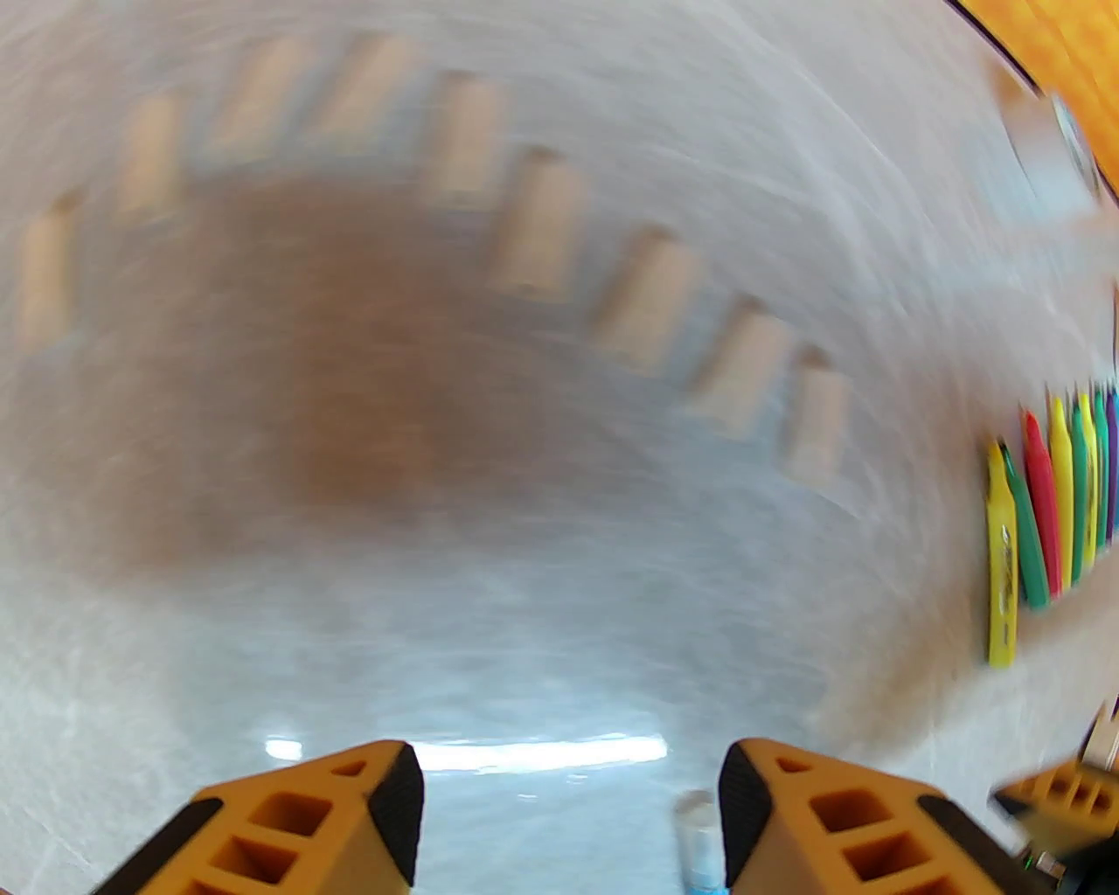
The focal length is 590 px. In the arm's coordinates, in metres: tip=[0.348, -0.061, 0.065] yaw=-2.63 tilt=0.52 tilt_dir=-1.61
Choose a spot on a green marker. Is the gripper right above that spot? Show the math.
Green marker: pixel (1035, 586)
Where the gripper would land: (461, 639)
Error right in the picture ≈ 0.296 m
Error up in the picture ≈ -0.020 m, ignoring height (the point only appears above the landing spot because of the viewpoint)
Picture right, in the arm's axes = (cos(yaw), sin(yaw)) = (cos(-2.63), sin(-2.63)) = (-0.872, -0.490)
Picture up, in the arm's axes = (-sin(yaw), cos(yaw)) = (0.490, -0.872)
Move = error right × picture right + error up × picture up = 0.296 × (-0.872, -0.490) + (-0.020) × (0.490, -0.872) = (-0.268, -0.128) m
Goal = tip + move = (0.348, -0.061) + (-0.268, -0.128) = (0.080, -0.189) m
Length of the move = √((-0.268)² + (-0.128)²) = 0.297 m
Lined up (within 0.02 m)? 0.297 ≥ 0.02, so no
